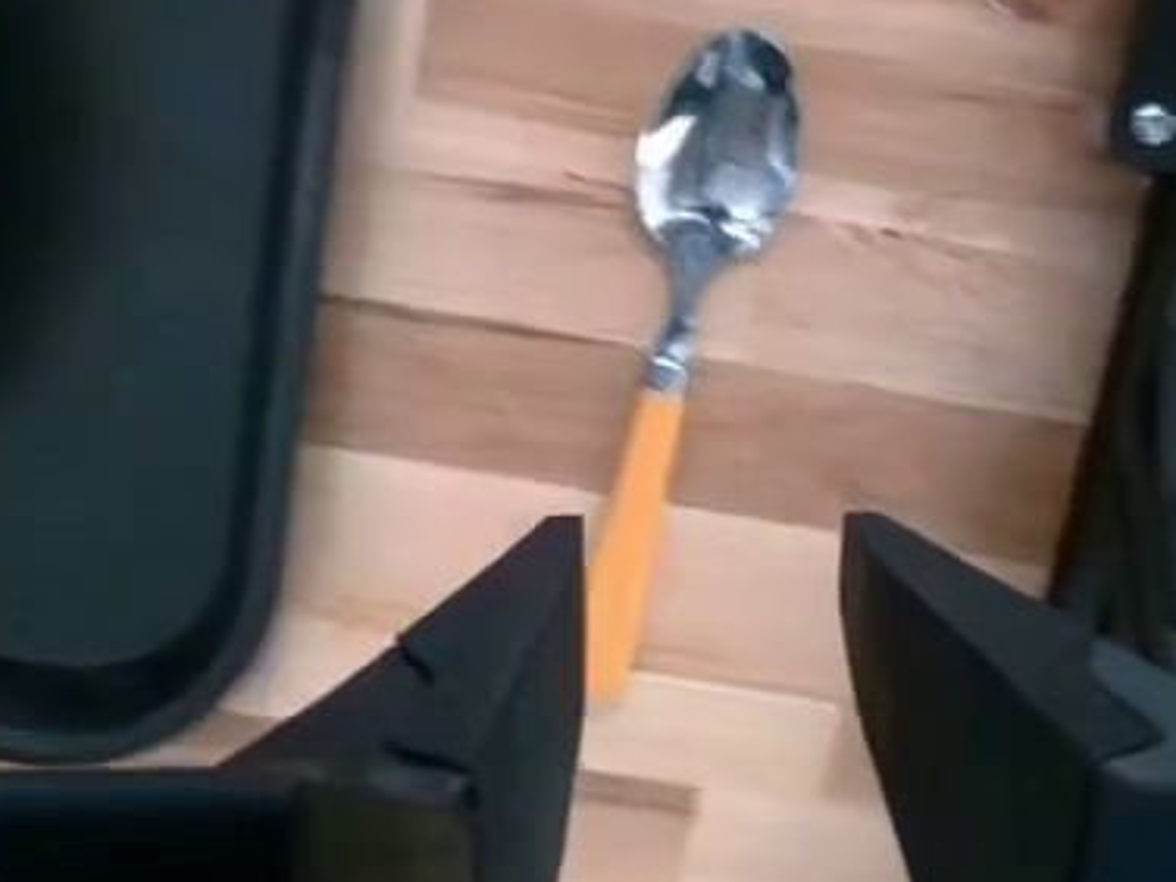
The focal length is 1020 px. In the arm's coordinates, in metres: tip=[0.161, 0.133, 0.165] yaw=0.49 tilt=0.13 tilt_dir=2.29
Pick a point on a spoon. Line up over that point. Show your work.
Spoon: pixel (686, 286)
Where the gripper would land: (688, 302)
Error right in the picture ≈ 0.000 m
Error up in the picture ≈ 0.004 m
Picture right, in the arm's axes = (cos(yaw), sin(yaw)) = (cos(0.49), sin(0.49)) = (0.882, 0.471)
Picture up, in the arm's axes = (-sin(yaw), cos(yaw)) = (-0.471, 0.882)
Move = error right × picture right + error up × picture up = 0.000 × (0.882, 0.471) + 0.004 × (-0.471, 0.882) = (-0.002, 0.004) m
Target = tip + move = (0.161, 0.133) + (-0.002, 0.004) = (0.159, 0.137) m
Distance to move = √((-0.002)² + 0.004²) = 0.004 m
Lined up before the move (within 0.02 m)? 0.004 < 0.02, so yes
